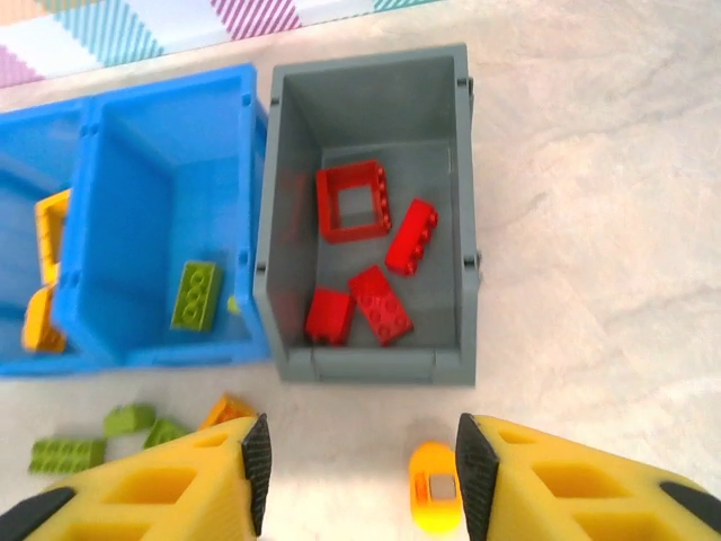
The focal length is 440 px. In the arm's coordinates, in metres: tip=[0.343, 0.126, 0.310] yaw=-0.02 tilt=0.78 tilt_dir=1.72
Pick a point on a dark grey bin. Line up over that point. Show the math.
Dark grey bin: at (366, 95)
Spot straight below the gripper: (421, 419)
Offset right in the picture ≈ -0.027 m
Offset up in the picture ≈ 0.259 m
Picture right, in the arm's axes = (cos(yaw), sin(yaw)) = (cos(-0.02), sin(-0.02)) = (1.000, -0.020)
Picture up, in the arm's axes = (-sin(yaw), cos(yaw)) = (0.020, 1.000)
Move = offset right × picture right + offset up × picture up = -0.027 × (1.000, -0.020) + 0.259 × (0.020, 1.000) = (-0.022, 0.260) m
Goal = tip + move = (0.343, 0.126) + (-0.022, 0.260) = (0.321, 0.386) m
Length of the move = √((-0.022)² + 0.260²) = 0.261 m
Lined up before moving (within 0.02 m)? 0.261 ≥ 0.02, so no
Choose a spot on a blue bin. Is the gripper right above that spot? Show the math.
Blue bin: at (170, 113)
Spot straight below the gripper: (421, 419)
Offset right in the picture ≈ -0.208 m
Offset up in the picture ≈ 0.267 m
Picture right, in the arm's axes = (cos(yaw), sin(yaw)) = (cos(-0.02), sin(-0.02)) = (1.000, -0.020)
Picture up, in the arm's axes = (-sin(yaw), cos(yaw)) = (0.020, 1.000)
Move = offset right × picture right + offset up × picture up = -0.208 × (1.000, -0.020) + 0.267 × (0.020, 1.000) = (-0.203, 0.271) m
Goal = tip + move = (0.343, 0.126) + (-0.203, 0.271) = (0.140, 0.397) m
Length of the move = √((-0.203)² + 0.271²) = 0.339 m
Lined up (within 0.02 m)? 0.339 ≥ 0.02, so no
